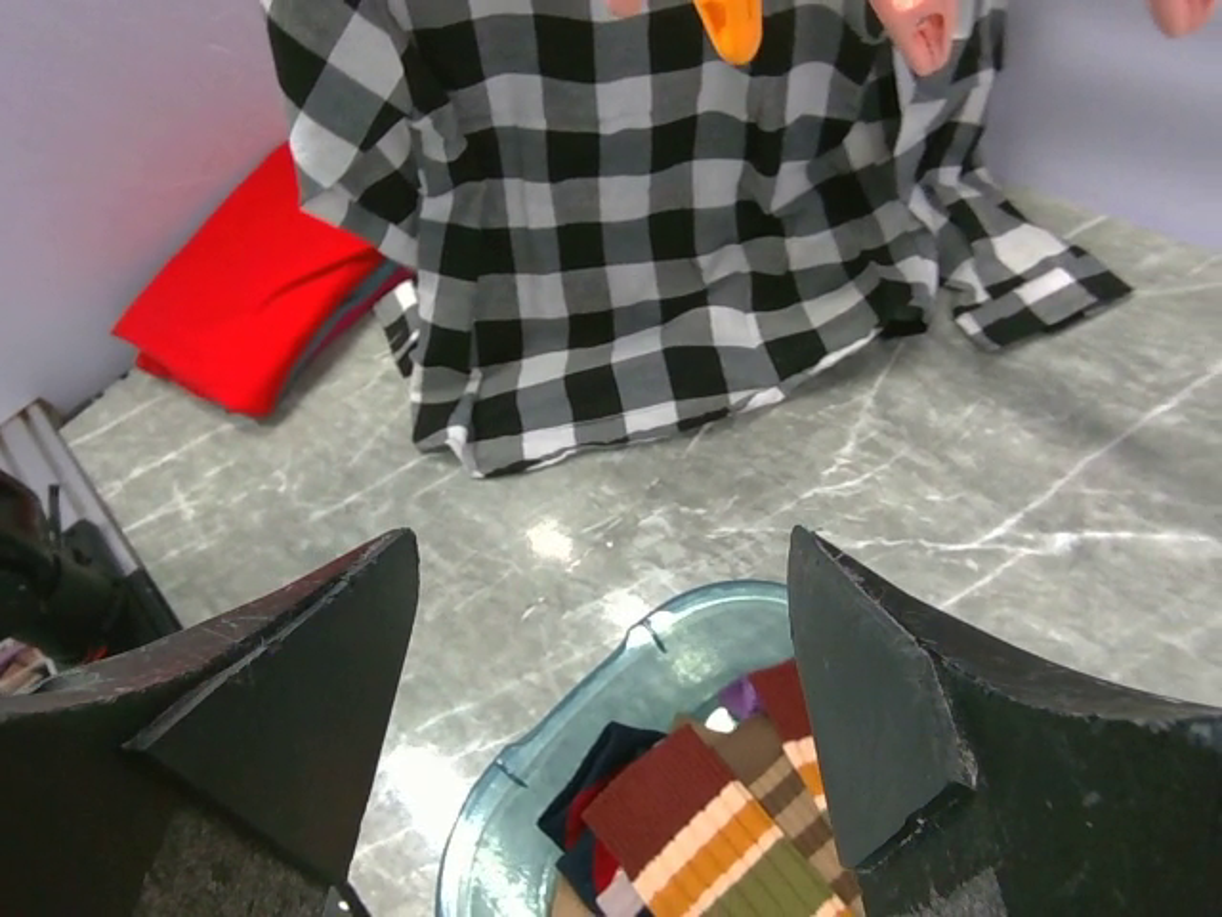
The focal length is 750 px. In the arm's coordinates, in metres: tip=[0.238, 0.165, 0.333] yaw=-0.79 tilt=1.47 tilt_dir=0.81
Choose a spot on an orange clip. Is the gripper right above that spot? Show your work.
Orange clip: at (739, 33)
Going straight down, the gripper lands at: (737, 791)
Offset right in the picture ~ 0.042 m
Offset up in the picture ~ 0.177 m
Picture right, in the arm's axes = (cos(yaw), sin(yaw)) = (cos(-0.79), sin(-0.79)) = (0.704, -0.710)
Picture up, in the arm's axes = (-sin(yaw), cos(yaw)) = (0.710, 0.704)
Move = offset right * picture right + offset up * picture up = 0.042 * (0.704, -0.710) + 0.177 * (0.710, 0.704) = (0.155, 0.095) m
Goal = tip + move = (0.238, 0.165) + (0.155, 0.095) = (0.393, 0.260) m
Length of the move = sqrt(0.155**2 + 0.095**2) = 0.182 m
Lined up (within 0.02 m)? 0.182 >= 0.02, so no
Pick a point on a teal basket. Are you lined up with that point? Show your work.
Teal basket: at (718, 631)
Going straight down, the gripper lands at: (737, 791)
Offset right in the picture ~ -0.003 m
Offset up in the picture ~ 0.076 m
Picture right, in the arm's axes = (cos(yaw), sin(yaw)) = (cos(-0.79), sin(-0.79)) = (0.704, -0.710)
Picture up, in the arm's axes = (-sin(yaw), cos(yaw)) = (0.710, 0.704)
Move = offset right * picture right + offset up * picture up = -0.003 * (0.704, -0.710) + 0.076 * (0.710, 0.704) = (0.052, 0.056) m
Goal = tip + move = (0.238, 0.165) + (0.052, 0.056) = (0.290, 0.221) m
Length of the move = sqrt(0.052**2 + 0.056**2) = 0.076 m
Lined up (within 0.02 m)? 0.076 >= 0.02, so no
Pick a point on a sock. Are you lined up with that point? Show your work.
Sock: at (697, 849)
Going straight down, the gripper lands at: (737, 791)
Offset right in the picture ~ -0.020 m
Offset up in the picture ~ -0.025 m
Picture right, in the arm's axes = (cos(yaw), sin(yaw)) = (cos(-0.79), sin(-0.79)) = (0.704, -0.710)
Picture up, in the arm's axes = (-sin(yaw), cos(yaw)) = (0.710, 0.704)
Move = offset right * picture right + offset up * picture up = -0.020 * (0.704, -0.710) + (-0.025) * (0.710, 0.704) = (-0.032, -0.003) m
Goal = tip + move = (0.238, 0.165) + (-0.032, -0.003) = (0.206, 0.162) m
Length of the move = sqrt((-0.032)**2 + (-0.003)**2) = 0.032 m
Lined up (within 0.02 m)? 0.032 >= 0.02, so no
